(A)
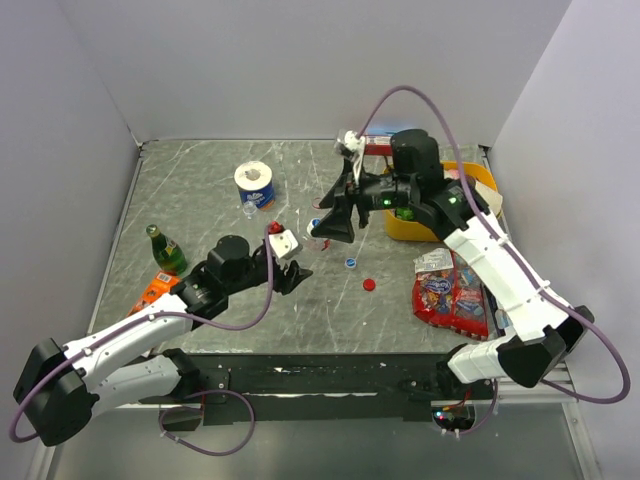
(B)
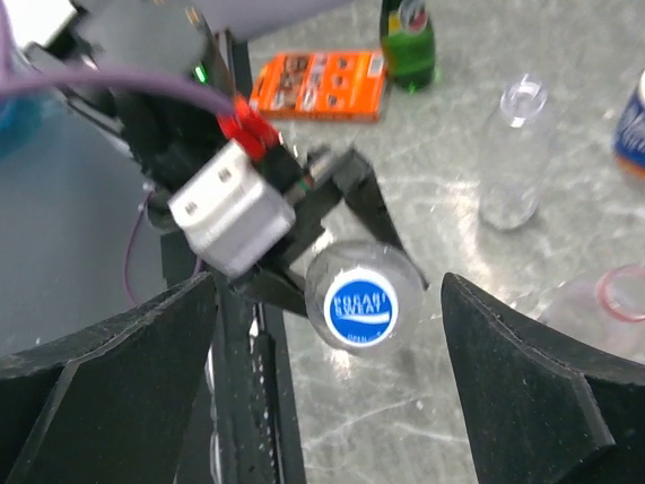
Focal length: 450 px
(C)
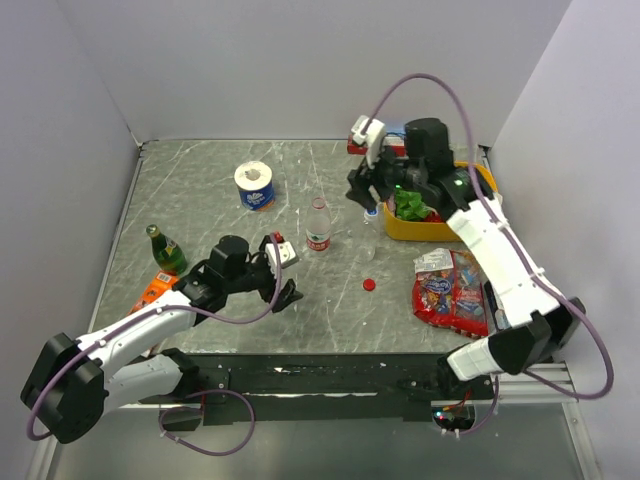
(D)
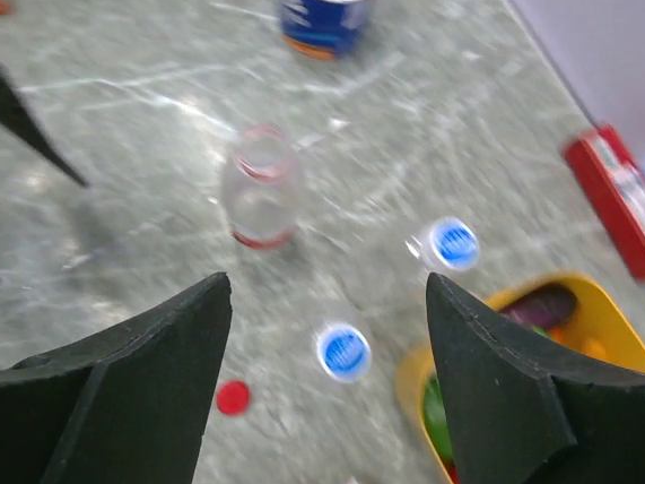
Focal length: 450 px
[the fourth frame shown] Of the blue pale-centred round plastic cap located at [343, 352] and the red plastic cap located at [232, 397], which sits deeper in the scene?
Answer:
red plastic cap
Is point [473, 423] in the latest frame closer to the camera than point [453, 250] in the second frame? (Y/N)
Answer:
Y.
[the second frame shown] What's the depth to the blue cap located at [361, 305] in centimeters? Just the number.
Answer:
17.2
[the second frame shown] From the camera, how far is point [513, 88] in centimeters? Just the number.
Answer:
32.9
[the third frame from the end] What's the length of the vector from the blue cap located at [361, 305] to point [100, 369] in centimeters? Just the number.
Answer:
10.5
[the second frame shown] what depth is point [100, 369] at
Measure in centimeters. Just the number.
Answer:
8.3
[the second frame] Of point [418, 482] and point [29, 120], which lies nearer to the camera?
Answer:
point [418, 482]
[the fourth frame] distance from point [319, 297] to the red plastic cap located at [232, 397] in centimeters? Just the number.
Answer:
12.7
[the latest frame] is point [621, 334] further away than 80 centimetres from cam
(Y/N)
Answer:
N.
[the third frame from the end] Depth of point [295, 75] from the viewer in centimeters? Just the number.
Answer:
63.2
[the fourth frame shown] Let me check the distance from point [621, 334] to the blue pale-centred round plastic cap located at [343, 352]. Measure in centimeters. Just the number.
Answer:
29.3
